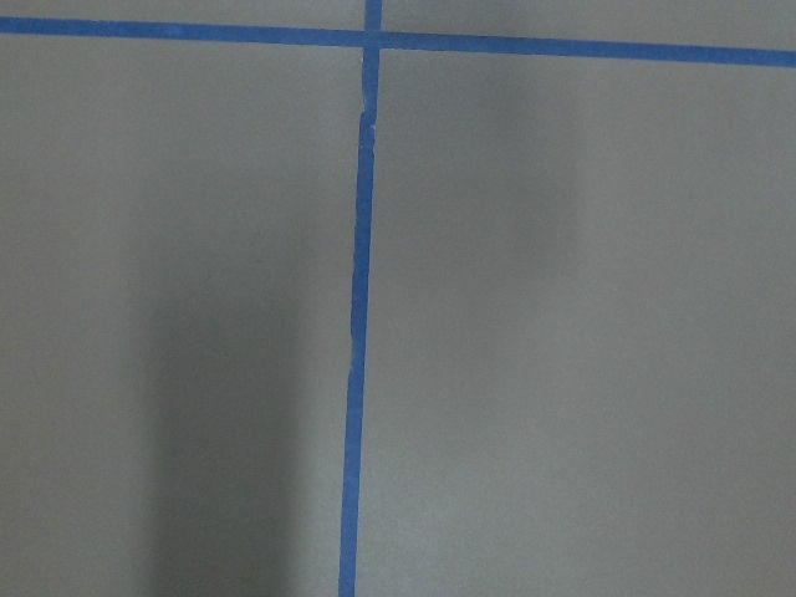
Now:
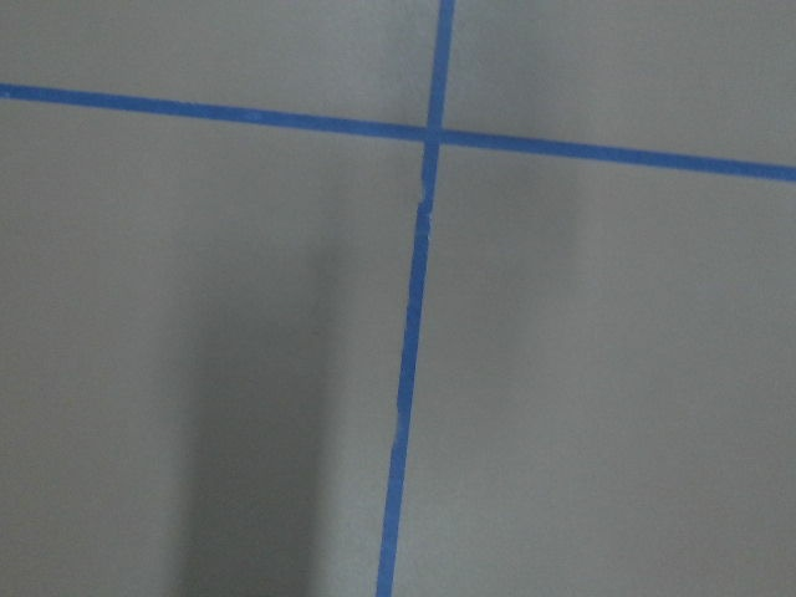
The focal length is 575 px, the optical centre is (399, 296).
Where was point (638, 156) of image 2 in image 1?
[595, 47]
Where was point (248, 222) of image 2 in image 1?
[177, 147]
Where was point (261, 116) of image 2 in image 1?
[183, 30]
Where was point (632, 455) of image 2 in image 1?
[603, 368]
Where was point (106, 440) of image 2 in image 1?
[45, 391]
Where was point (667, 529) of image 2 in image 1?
[644, 442]
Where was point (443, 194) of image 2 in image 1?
[386, 103]
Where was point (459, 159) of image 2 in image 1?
[401, 63]
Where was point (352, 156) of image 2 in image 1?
[285, 67]
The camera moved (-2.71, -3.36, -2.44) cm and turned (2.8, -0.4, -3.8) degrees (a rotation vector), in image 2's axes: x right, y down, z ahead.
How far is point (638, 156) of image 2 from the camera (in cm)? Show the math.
In image 1: (595, 47)
Lens distortion: small
With the camera's turn undone = (595, 47) rotated by (-2.8, 0.4, 3.8) degrees = (611, 92)
Shift in y = 92 − 156 = -64 px
Pixels from centre = 92 − 296 = -204 px
Depth = (focal length × move down − pixels from centre × move ahead) ÷ shift = (575 × (-3.36) − (-204) × (-2.44)) ÷ (-64) = (-1932 − 497.76) ÷ (-64) = -2429.76 ÷ (-64) = 38.0 cm
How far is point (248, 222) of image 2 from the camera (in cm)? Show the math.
In image 1: (177, 147)
Lens distortion: small
With the camera's turn undone = (177, 147) rotated by (-2.8, 0.4, 3.8) degrees = (193, 163)
Shift in y = 163 − 222 = -59 px
Pixels from centre = 163 − 296 = -133 px
Depth = (focal length × move down − pixels from centre × move ahead) ÷ shift = (575 × (-3.36) − (-133) × (-2.44)) ÷ (-59) = (-1932 − 324.52) ÷ (-59) = -2256.52 ÷ (-59) = 38.2 cm
